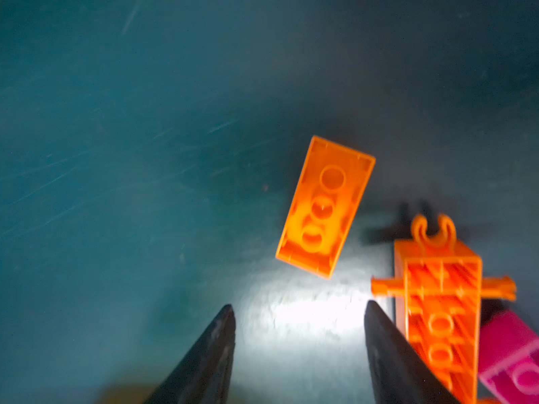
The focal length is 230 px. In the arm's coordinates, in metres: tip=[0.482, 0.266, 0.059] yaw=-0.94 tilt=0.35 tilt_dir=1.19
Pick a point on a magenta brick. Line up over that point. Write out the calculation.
Magenta brick: at (530, 364)
Going straight down, the gripper lands at: (305, 264)
Gap right in the picture ≈ 0.108 m
Gap up in the picture ≈ -0.029 m
Picture right, in the arm's axes = (cos(yaw), sin(yaw)) = (cos(-0.94), sin(-0.94)) = (0.590, -0.808)
Picture up, in the arm's axes = (-sin(yaw), cos(yaw)) = (0.808, 0.590)
Move = gap right * picture right + gap up * picture up = 0.108 * (0.590, -0.808) + (-0.029) * (0.808, 0.590) = (0.040, -0.104) m
Goal = tip + move = (0.482, 0.266) + (0.040, -0.104) = (0.522, 0.162) m
Distance to move = sqrt(0.040^2 + (-0.104)^2) = 0.111 m
Already lined up (within 0.02 m)? 0.111 >= 0.02, so no
